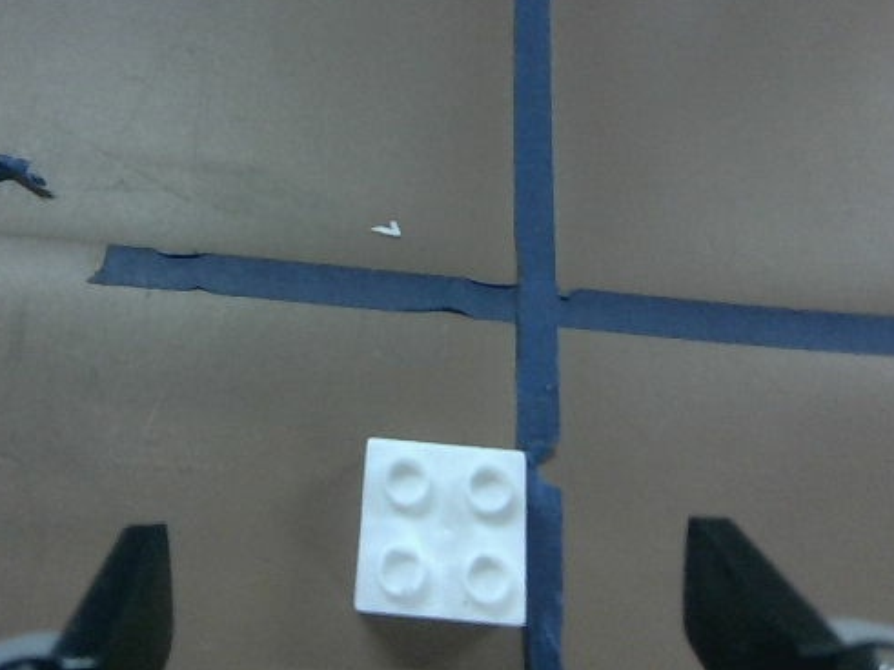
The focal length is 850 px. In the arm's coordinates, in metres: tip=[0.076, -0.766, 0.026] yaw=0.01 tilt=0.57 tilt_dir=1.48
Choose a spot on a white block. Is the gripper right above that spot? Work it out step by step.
White block: at (443, 508)
Going straight down, the gripper lands at: (421, 542)
Offset right in the picture: about 0.005 m
Offset up in the picture: about 0.006 m
Picture right, in the arm's axes = (cos(yaw), sin(yaw)) = (cos(0.01), sin(0.01)) = (1.000, 0.010)
Picture up, in the arm's axes = (-sin(yaw), cos(yaw)) = (-0.010, 1.000)
Move = offset right * picture right + offset up * picture up = 0.005 * (1.000, 0.010) + 0.006 * (-0.010, 1.000) = (0.005, 0.006) m
New position = tip + move = (0.076, -0.766) + (0.005, 0.006) = (0.081, -0.760) m
Length of the move = sqrt(0.005^2 + 0.006^2) = 0.008 m
Lined up (within 0.02 m)? 0.008 < 0.02, so yes
